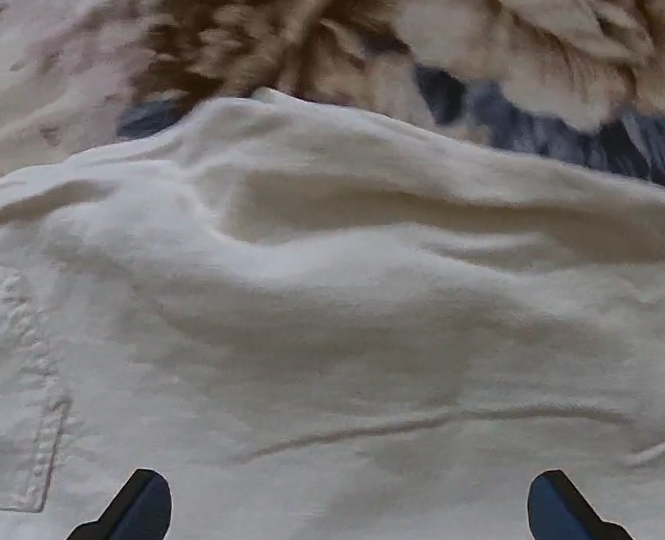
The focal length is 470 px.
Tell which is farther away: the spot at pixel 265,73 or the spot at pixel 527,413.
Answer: the spot at pixel 265,73
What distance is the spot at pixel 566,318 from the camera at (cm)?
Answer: Roughly 16.4 cm.
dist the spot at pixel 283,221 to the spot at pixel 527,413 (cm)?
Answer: approx 11.9 cm
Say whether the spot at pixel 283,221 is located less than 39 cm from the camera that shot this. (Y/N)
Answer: Y
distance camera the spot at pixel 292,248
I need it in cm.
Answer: Somewhere near 17.9 cm.
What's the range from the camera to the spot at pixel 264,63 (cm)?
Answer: Approximately 20.0 cm.
